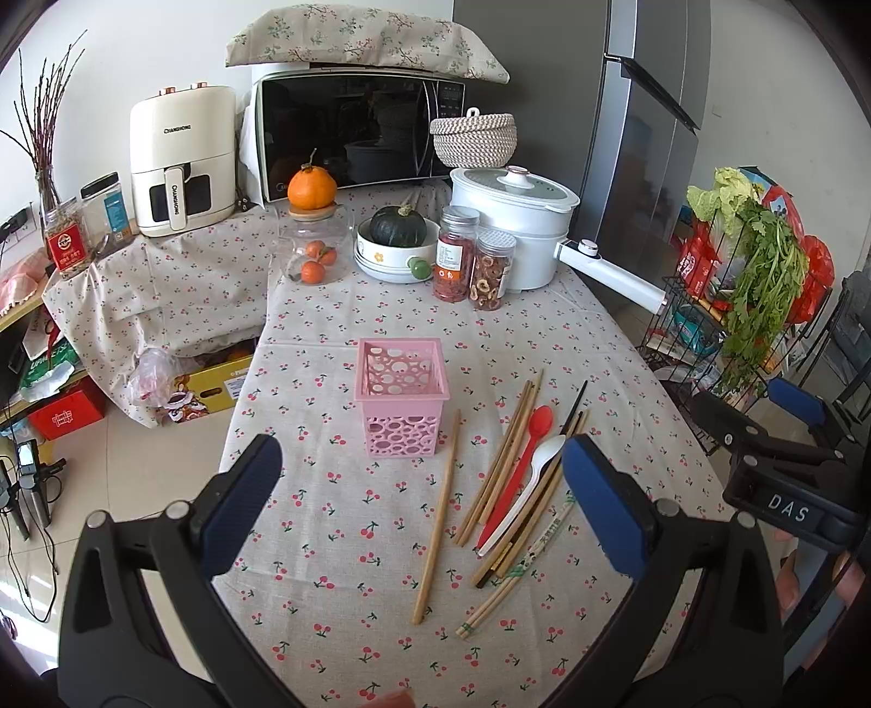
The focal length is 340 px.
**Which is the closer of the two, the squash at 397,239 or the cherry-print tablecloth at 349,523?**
The cherry-print tablecloth.

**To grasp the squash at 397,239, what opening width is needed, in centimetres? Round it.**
Approximately 10 cm.

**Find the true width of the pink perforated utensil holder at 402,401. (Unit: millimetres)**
Approximately 76 mm.

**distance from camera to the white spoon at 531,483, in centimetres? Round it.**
Approximately 30 cm.

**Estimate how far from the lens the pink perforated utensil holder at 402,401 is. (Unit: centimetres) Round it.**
Approximately 26 cm.

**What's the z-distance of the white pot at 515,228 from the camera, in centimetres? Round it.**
Approximately 48 cm.

